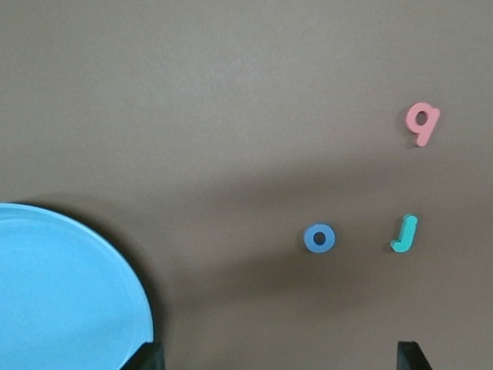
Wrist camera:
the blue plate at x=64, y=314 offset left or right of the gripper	Left 18.0 centimetres
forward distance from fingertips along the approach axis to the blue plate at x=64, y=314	14.0 centimetres
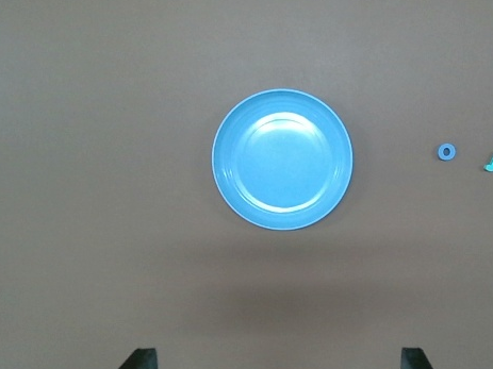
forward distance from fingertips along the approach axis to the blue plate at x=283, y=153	43.9 centimetres
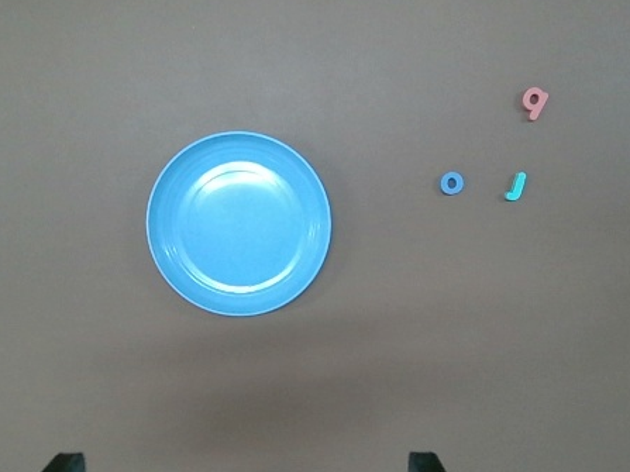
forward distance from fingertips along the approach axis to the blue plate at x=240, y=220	44.2 centimetres
